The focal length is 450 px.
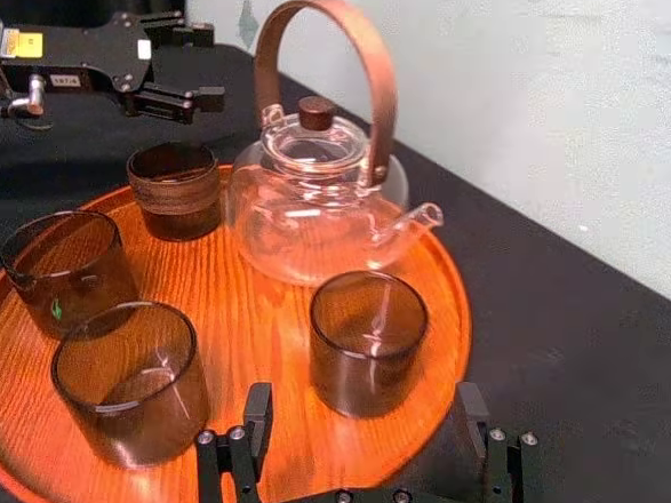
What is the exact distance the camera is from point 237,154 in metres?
0.51

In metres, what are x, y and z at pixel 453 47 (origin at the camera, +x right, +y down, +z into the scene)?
(0.119, -0.207, 0.455)

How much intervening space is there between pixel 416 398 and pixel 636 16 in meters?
0.31

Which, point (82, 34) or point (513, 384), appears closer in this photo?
point (513, 384)

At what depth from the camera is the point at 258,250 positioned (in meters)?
0.33

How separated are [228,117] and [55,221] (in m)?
0.33

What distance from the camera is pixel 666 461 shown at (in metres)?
0.25

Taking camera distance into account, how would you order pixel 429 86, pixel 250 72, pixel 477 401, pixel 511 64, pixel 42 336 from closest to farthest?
pixel 477 401 < pixel 42 336 < pixel 511 64 < pixel 429 86 < pixel 250 72

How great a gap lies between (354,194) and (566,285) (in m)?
0.20

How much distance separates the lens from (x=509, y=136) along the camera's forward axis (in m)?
0.44

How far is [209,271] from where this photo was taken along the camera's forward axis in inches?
13.95

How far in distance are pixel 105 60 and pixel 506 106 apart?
0.34 m

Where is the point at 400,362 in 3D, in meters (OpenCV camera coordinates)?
(0.033, 0.057, 0.228)

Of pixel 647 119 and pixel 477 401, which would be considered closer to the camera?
pixel 477 401

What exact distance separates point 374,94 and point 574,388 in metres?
0.23

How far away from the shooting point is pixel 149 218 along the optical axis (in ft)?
1.21

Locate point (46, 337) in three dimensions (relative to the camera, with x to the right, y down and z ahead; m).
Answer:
(-0.189, 0.057, 0.296)

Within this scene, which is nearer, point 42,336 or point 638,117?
point 42,336

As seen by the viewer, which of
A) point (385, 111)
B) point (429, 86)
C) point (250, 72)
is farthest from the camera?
point (250, 72)

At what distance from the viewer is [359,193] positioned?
30.7 cm

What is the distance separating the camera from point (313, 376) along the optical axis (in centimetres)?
26.4

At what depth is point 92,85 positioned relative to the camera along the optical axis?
34.2 cm

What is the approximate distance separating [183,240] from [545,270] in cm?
30.7
